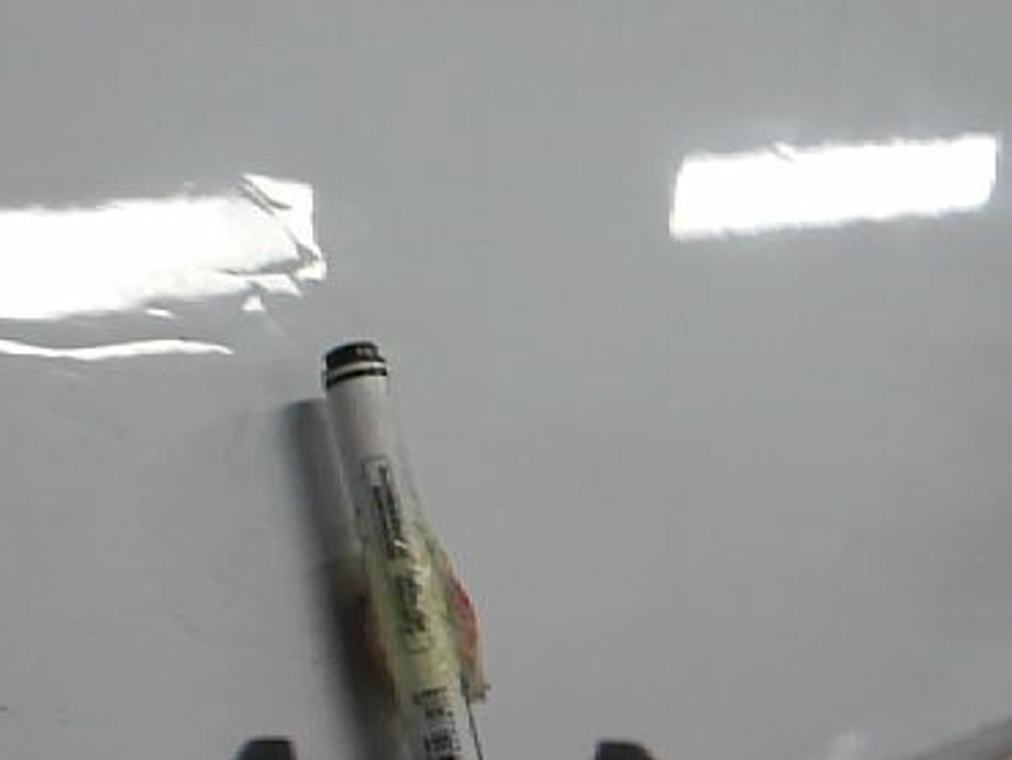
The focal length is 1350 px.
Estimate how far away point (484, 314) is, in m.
0.37
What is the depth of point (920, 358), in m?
0.46
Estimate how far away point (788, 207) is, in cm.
44.8
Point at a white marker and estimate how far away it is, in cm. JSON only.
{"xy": [401, 555], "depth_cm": 30.6}
